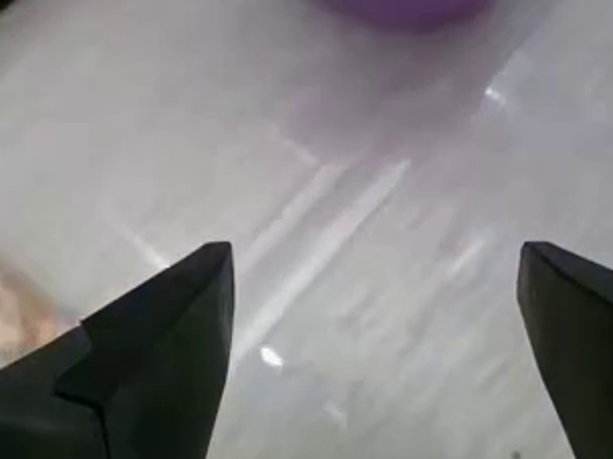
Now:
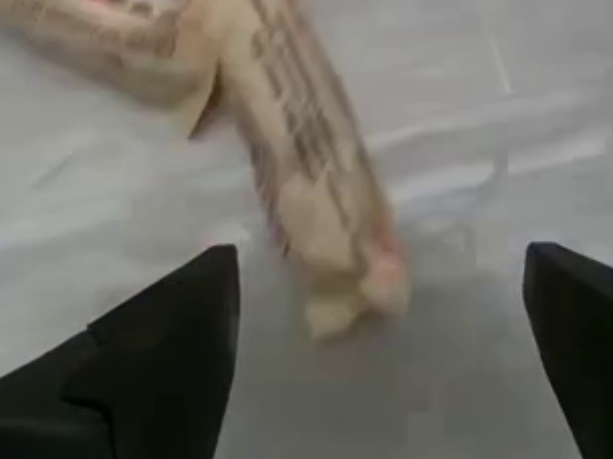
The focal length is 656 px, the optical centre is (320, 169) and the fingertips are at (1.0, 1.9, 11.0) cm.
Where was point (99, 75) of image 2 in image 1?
out of view
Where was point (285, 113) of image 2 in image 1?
out of view
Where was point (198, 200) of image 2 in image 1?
out of view
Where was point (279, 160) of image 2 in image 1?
out of view
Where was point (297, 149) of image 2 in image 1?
out of view
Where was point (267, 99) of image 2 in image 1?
out of view
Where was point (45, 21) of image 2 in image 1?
out of view
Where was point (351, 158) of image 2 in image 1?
[0, 285]
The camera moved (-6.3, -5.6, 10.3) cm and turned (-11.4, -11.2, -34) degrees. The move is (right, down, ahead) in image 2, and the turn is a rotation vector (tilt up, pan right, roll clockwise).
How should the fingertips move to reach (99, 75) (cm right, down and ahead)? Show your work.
Same point in image 1: out of view, so can't triangulate
Estimated depth ≈ 13.8 cm
Right of the camera = (x - centre x) * depth / focal length = (99 - 320) * 13.8 / 656 = -4.6 cm
Down from the camera = (y - centre y) * depth / focal length = (75 - 169) * 13.8 / 656 = -2.0 cm
From the fingertips = (right, down, depth) - fingertips = (-4.6, -2.0, 13.8) - (1.0, 1.9, 11.0) = (-5.6, -3.9, 2.8) cm
Would the fingertips close on that exact spot? no
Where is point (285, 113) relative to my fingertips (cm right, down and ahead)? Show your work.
Same point in image 1: out of view, so can't triangulate
Estimated depth ≈ 12.8 cm
Right of the camera = (x - centre x) * depth / focal length = (285 - 320) * 12.8 / 656 = -0.7 cm
Down from the camera = (y - centre y) * depth / focal length = (113 - 169) * 12.8 / 656 = -1.1 cm
From the fingertips = (right, down, depth) - fingertips = (-0.7, -1.1, 12.8) - (1.0, 1.9, 11.0) = (-1.7, -3.0, 1.8) cm
Would the fingertips close on that exact spot? no
